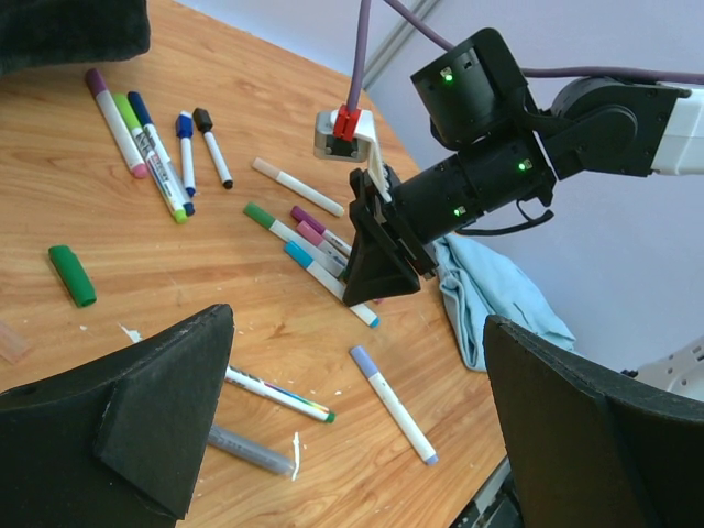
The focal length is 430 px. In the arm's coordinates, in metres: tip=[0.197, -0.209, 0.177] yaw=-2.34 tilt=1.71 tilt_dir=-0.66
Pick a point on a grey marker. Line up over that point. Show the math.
Grey marker: pixel (249, 450)
Where the gripper would land: (166, 483)
Gap right in the image ≈ 0.041 m
Gap up in the image ≈ 0.030 m
Image right, in the arm's axes = (cos(yaw), sin(yaw)) = (cos(-2.34), sin(-2.34)) = (-0.696, -0.718)
Image up, in the arm's axes = (-sin(yaw), cos(yaw)) = (0.718, -0.696)
Move = gap right × image right + gap up × image up = 0.041 × (-0.696, -0.718) + 0.030 × (0.718, -0.696) = (-0.007, -0.050) m
Target = tip + move = (0.197, -0.209) + (-0.007, -0.050) = (0.190, -0.259) m
Length of the move = √((-0.007)² + (-0.050)²) = 0.050 m
Lined up to begin with (within 0.02 m)? 0.050 ≥ 0.02, so no
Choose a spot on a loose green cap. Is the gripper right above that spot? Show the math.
Loose green cap: pixel (70, 274)
Where the gripper would land: (166, 483)
Gap right in the image ≈ -0.102 m
Gap up in the image ≈ 0.093 m
Image right, in the arm's axes = (cos(yaw), sin(yaw)) = (cos(-2.34), sin(-2.34)) = (-0.696, -0.718)
Image up, in the arm's axes = (-sin(yaw), cos(yaw)) = (0.718, -0.696)
Move = gap right × image right + gap up × image up = -0.102 × (-0.696, -0.718) + 0.093 × (0.718, -0.696) = (0.138, 0.009) m
Target = tip + move = (0.197, -0.209) + (0.138, 0.009) = (0.335, -0.200) m
Length of the move = √(0.138² + 0.009²) = 0.138 m
Lined up (within 0.02 m)? 0.138 ≥ 0.02, so no
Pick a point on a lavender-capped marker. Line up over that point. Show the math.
Lavender-capped marker: pixel (391, 402)
Where the gripper would land: (166, 483)
Gap right in the image ≈ 0.164 m
Gap up in the image ≈ 0.117 m
Image right, in the arm's axes = (cos(yaw), sin(yaw)) = (cos(-2.34), sin(-2.34)) = (-0.696, -0.718)
Image up, in the arm's axes = (-sin(yaw), cos(yaw)) = (0.718, -0.696)
Move = gap right × image right + gap up × image up = 0.164 × (-0.696, -0.718) + 0.117 × (0.718, -0.696) = (-0.030, -0.199) m
Target = tip + move = (0.197, -0.209) + (-0.030, -0.199) = (0.167, -0.408) m
Length of the move = √((-0.030)² + (-0.199)²) = 0.201 m
Lined up to begin with (within 0.02 m)? 0.201 ≥ 0.02, so no
